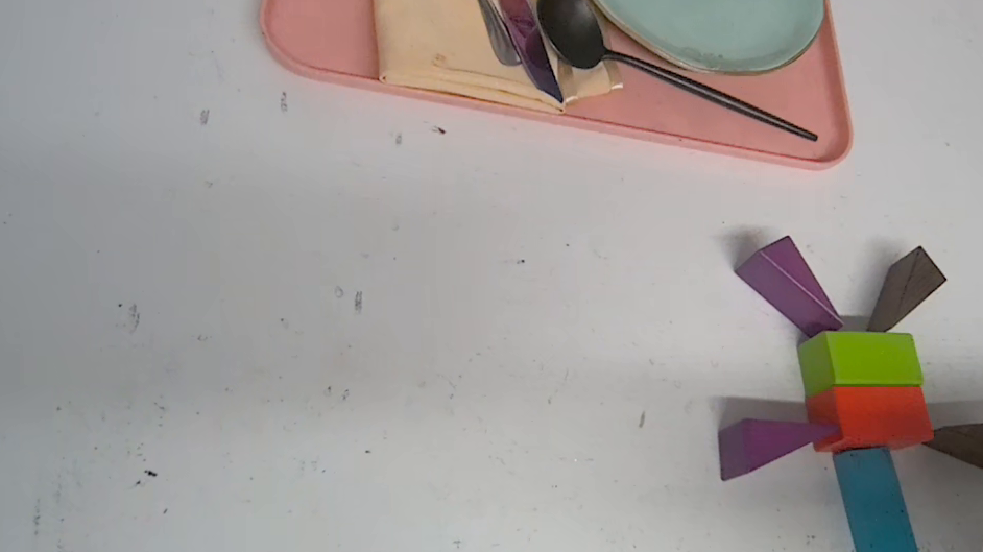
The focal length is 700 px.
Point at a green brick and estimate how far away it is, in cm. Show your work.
Position in the image: (848, 359)
Endpoints: (801, 366), (916, 354)
Apparent size = √((916 − 801)² + (366 − 354)²) = 116 px
Actual size ≈ 6.7 cm
Depth = focal length × actual size / apparent size = 700 × 6.7 / 116 = 40.4 cm
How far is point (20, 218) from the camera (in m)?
0.325
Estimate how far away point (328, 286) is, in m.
0.354
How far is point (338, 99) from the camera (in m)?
0.395
